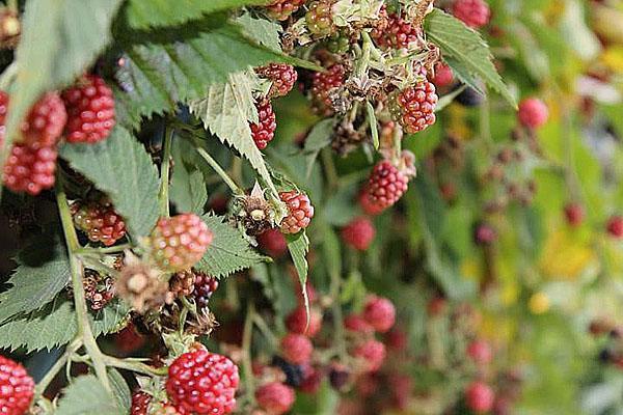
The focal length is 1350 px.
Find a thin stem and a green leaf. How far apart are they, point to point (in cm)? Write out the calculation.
Thin stem: at (79, 285), depth ≈ 43.9 cm
Green leaf: at (120, 176), depth ≈ 41.6 cm
Difference across the image ≈ 3.9 cm
Depth difference = 43.9 - 41.6 = 2.3 cm
Total distance = √(difference across the image² + depth difference²) = √(3.9² + 2.3²) = 4.5 cm
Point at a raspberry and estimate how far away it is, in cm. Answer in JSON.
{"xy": [89, 110], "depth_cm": 40.2}
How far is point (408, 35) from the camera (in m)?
0.485
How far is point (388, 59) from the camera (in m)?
0.483
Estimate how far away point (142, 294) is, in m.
0.409
